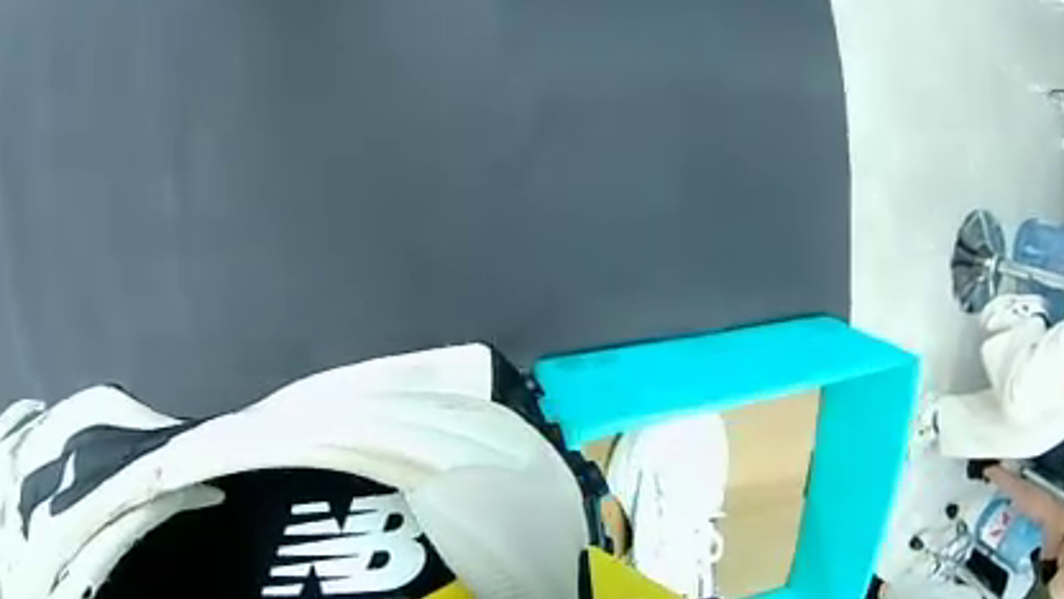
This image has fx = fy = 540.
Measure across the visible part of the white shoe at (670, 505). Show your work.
Physical size ≈ 8.8 cm
Opposite edges: (622, 505), (722, 505)
Apparent size = 722 - 622 = 100 px
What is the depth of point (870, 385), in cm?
43.7
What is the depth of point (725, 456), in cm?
46.1
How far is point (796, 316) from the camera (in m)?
0.493
